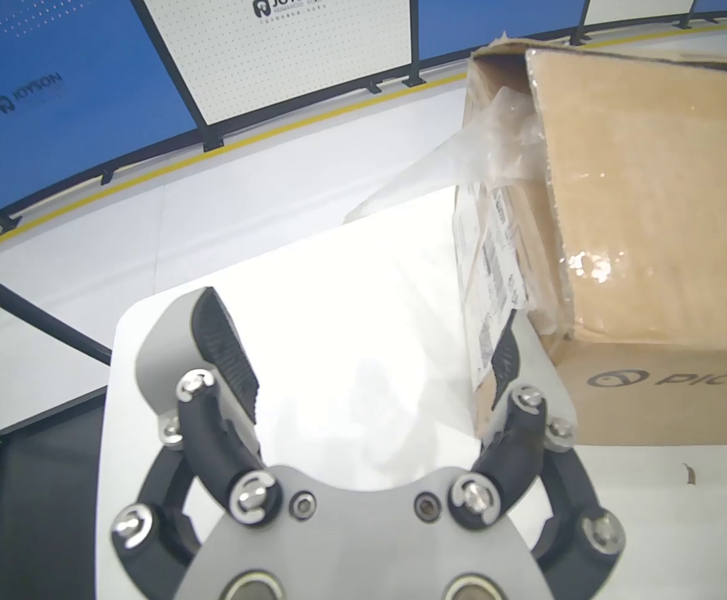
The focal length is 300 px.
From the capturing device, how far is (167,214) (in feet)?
5.301

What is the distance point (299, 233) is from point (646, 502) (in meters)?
1.333

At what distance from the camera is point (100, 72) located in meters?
1.498

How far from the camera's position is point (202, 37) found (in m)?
1.551

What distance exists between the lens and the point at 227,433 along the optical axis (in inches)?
2.95

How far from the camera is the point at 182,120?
1.831 m

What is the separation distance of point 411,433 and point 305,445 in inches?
3.29

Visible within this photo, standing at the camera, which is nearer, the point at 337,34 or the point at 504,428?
the point at 504,428

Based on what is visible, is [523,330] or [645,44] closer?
[523,330]

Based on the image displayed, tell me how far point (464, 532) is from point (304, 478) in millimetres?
33

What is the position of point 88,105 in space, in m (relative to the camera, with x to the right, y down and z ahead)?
(-1.610, -1.131, 1.593)

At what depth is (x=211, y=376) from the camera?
0.281ft

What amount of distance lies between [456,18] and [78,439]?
2.747 m

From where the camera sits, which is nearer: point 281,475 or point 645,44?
point 281,475

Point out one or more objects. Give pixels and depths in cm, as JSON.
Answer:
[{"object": "shipping label", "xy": [496, 269], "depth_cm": 15.4}, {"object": "box", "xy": [642, 218], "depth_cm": 10.0}]

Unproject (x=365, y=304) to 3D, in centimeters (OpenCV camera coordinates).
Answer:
(0.2, 0.5, 29.8)

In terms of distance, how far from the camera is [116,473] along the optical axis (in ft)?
0.782

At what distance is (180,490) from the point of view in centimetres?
7.7
